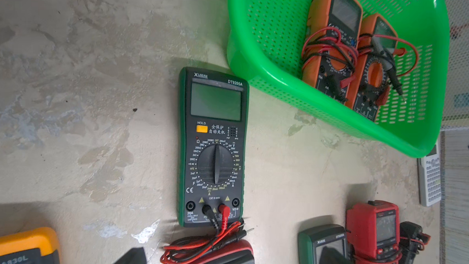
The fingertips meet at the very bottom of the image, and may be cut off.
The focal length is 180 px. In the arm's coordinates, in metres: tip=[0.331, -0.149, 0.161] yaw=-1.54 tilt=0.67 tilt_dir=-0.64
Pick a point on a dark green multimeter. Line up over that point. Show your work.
Dark green multimeter: at (214, 146)
Spot straight below the gripper: (186, 207)
Error right in the picture ≈ 0.030 m
Error up in the picture ≈ 0.061 m
Picture right, in the arm's axes = (cos(yaw), sin(yaw)) = (cos(-1.54), sin(-1.54)) = (0.031, -1.000)
Picture up, in the arm's axes = (-sin(yaw), cos(yaw)) = (1.000, 0.031)
Move = error right · picture right + error up · picture up = 0.030 · (0.031, -1.000) + 0.061 · (1.000, 0.031) = (0.062, -0.028) m
Goal = tip + move = (0.331, -0.149) + (0.062, -0.028) = (0.393, -0.177) m
Distance to move = √(0.062² + (-0.028)²) = 0.068 m
Already lined up (within 0.02 m)? 0.068 ≥ 0.02, so no
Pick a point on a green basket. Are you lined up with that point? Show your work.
Green basket: at (292, 86)
Spot straight below the gripper: (186, 207)
Error right in the picture ≈ 0.078 m
Error up in the picture ≈ 0.109 m
Picture right, in the arm's axes = (cos(yaw), sin(yaw)) = (cos(-1.54), sin(-1.54)) = (0.031, -1.000)
Picture up, in the arm's axes = (-sin(yaw), cos(yaw)) = (1.000, 0.031)
Move = error right · picture right + error up · picture up = 0.078 · (0.031, -1.000) + 0.109 · (1.000, 0.031) = (0.111, -0.075) m
Goal = tip + move = (0.331, -0.149) + (0.111, -0.075) = (0.442, -0.224) m
Distance to move = √(0.111² + (-0.075)²) = 0.134 m
Lined up (within 0.02 m)? 0.134 ≥ 0.02, so no
